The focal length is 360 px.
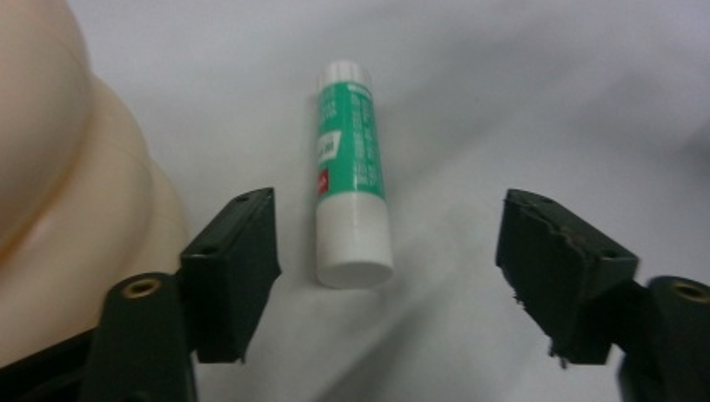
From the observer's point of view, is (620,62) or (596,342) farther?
(620,62)

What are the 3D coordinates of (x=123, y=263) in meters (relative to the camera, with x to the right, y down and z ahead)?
(-0.056, 0.015, 0.087)

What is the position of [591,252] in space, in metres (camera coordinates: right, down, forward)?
(0.044, 0.009, 0.067)

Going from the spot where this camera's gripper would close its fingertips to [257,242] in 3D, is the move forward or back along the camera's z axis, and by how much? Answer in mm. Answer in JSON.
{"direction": "back", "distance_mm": 29}

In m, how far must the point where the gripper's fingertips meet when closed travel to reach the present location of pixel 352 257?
0.01

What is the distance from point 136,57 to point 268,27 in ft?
0.24

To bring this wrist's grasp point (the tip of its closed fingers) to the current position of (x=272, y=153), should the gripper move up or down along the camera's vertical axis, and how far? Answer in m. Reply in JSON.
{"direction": "up", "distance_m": 0.029}

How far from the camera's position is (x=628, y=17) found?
0.833 feet

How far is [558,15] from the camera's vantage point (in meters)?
0.25

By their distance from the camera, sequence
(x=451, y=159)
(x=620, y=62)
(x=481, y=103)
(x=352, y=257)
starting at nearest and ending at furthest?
1. (x=352, y=257)
2. (x=451, y=159)
3. (x=481, y=103)
4. (x=620, y=62)

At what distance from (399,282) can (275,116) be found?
9.7 cm

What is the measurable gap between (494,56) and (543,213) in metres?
0.17

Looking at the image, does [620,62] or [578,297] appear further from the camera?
[620,62]

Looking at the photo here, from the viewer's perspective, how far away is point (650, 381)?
0.06m

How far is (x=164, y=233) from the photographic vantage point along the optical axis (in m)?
0.11

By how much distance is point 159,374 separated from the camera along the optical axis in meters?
0.05

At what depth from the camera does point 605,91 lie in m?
0.21

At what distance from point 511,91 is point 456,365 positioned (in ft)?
0.49

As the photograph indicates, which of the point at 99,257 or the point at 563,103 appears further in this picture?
the point at 563,103

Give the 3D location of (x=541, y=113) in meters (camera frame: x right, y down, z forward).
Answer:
(0.100, -0.047, 0.193)

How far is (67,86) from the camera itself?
6.6cm

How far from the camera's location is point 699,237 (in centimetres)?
16.0

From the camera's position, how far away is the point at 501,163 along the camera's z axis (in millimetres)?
172

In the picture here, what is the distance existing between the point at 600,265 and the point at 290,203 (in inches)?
4.35

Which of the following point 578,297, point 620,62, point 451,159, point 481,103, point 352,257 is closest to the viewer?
point 578,297

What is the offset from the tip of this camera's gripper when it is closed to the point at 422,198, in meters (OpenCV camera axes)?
(0.020, -0.009, 0.043)

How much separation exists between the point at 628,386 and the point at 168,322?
0.08 meters
